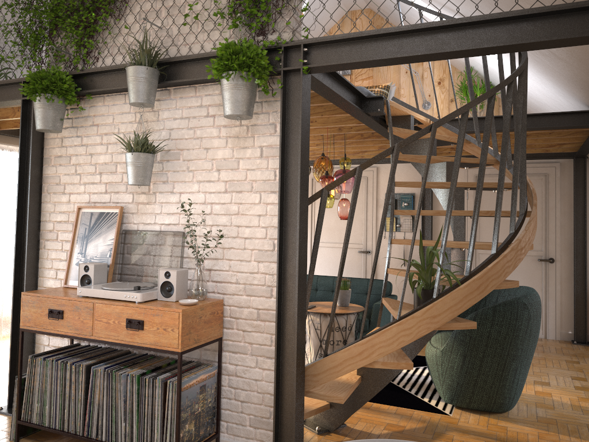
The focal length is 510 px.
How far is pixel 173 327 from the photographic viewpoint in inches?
110

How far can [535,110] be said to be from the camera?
20.2 ft

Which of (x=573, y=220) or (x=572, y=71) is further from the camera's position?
(x=573, y=220)

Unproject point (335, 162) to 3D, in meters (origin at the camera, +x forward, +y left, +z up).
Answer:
(7.88, -0.64, 0.58)

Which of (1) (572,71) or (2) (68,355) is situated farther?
(1) (572,71)

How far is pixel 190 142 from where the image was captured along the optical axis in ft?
11.1

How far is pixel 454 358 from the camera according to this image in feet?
13.1

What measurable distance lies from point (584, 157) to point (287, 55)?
505 centimetres

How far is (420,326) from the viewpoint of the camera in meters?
2.93

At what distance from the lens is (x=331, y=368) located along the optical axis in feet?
9.91

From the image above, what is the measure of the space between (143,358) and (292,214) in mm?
1360

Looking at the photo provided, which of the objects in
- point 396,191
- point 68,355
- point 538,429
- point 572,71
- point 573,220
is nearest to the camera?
point 68,355

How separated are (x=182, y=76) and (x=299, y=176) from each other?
3.69 feet

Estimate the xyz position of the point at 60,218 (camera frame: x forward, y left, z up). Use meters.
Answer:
(3.82, 1.75, -0.15)

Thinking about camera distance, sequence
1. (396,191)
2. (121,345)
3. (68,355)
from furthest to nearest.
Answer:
(396,191), (68,355), (121,345)

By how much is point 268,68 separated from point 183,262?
1.36 meters

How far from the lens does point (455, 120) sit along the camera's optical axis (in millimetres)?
5027

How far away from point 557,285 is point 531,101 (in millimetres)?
2450

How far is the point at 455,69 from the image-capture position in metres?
7.27

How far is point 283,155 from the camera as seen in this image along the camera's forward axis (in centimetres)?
302

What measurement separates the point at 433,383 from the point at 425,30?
9.59 ft

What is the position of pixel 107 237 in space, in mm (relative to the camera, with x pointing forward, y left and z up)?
(3531, 1297, -268)

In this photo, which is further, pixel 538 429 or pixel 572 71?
pixel 572 71
